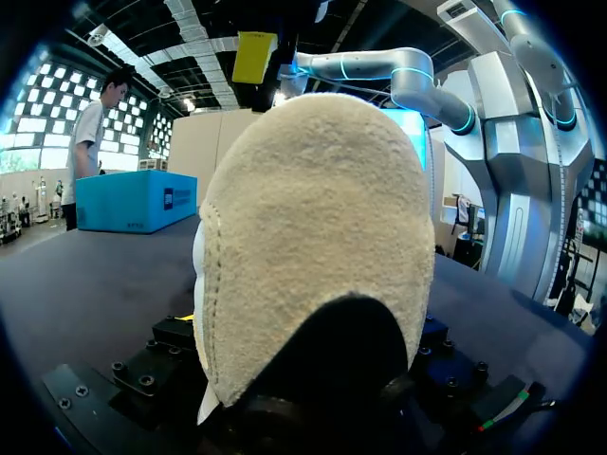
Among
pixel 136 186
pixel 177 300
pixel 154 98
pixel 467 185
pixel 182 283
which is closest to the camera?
pixel 177 300

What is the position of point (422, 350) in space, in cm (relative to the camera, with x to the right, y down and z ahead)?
(4.6, 4.5, 5.7)

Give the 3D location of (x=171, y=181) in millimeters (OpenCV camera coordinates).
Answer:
(-344, -134, 437)

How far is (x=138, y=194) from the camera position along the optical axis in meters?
0.324

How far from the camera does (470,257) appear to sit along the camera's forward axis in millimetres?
1738

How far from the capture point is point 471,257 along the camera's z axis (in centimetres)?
172.2

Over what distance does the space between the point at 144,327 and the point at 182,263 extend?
0.140m

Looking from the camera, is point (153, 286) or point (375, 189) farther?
point (153, 286)

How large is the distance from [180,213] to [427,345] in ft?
2.075

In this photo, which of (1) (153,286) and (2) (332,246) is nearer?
(2) (332,246)

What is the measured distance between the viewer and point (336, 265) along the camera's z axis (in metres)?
0.044

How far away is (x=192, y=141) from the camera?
2.134 m

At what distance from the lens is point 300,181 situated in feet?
0.143

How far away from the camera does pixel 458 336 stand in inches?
4.56

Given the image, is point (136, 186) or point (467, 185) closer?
point (136, 186)

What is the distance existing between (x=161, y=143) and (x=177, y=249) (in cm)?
637.3

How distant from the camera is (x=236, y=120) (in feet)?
6.884

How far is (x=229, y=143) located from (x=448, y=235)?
3.201 metres

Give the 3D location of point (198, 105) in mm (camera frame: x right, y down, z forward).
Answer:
(-3079, -3791, 4541)

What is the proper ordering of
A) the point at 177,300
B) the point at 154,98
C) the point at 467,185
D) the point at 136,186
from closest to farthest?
1. the point at 177,300
2. the point at 136,186
3. the point at 467,185
4. the point at 154,98

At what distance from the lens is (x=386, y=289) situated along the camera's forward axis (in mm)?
44

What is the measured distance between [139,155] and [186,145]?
357.3 centimetres

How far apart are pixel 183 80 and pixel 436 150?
5803 mm
